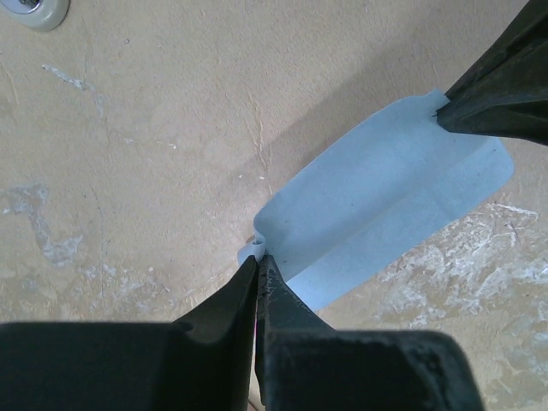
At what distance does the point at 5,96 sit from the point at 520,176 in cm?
28.9

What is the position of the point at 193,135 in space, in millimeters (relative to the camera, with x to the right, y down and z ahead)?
(-47, -40, 185)

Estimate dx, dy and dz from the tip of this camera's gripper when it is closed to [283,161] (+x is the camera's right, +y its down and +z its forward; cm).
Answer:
(1.1, -5.0, 3.3)

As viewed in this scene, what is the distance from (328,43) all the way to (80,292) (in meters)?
0.214

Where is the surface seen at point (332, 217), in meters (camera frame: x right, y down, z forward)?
(0.025, 0.004, 0.154)

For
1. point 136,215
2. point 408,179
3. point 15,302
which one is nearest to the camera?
point 408,179

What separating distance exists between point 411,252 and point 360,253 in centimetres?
2.8

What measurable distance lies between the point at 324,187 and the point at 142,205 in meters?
0.112

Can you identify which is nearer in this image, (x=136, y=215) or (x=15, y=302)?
(x=136, y=215)

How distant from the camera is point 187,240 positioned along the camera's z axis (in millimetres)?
199

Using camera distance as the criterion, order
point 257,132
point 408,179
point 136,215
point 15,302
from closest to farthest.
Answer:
point 408,179, point 257,132, point 136,215, point 15,302

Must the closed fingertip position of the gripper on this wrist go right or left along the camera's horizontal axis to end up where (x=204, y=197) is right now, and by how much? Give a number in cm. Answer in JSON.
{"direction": "left", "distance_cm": 3.4}

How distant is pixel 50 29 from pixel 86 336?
0.701 ft

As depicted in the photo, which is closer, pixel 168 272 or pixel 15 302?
pixel 168 272

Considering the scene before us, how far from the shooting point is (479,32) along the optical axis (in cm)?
15.5

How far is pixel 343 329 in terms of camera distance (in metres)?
0.205

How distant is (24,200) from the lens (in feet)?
0.684

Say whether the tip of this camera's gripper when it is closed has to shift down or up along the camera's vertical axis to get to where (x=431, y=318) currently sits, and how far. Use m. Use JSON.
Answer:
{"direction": "down", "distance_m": 0.038}

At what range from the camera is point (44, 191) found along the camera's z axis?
20.5 cm

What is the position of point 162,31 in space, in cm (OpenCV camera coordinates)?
(-6.1, -9.4, 17.4)

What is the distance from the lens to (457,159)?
15.7 centimetres

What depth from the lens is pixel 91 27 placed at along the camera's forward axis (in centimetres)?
17.9

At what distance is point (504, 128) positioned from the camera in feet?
0.379

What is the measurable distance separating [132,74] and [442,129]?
161 millimetres

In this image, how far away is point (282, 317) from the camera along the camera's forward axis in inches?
3.18

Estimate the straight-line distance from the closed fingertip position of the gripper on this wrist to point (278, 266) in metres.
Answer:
0.010
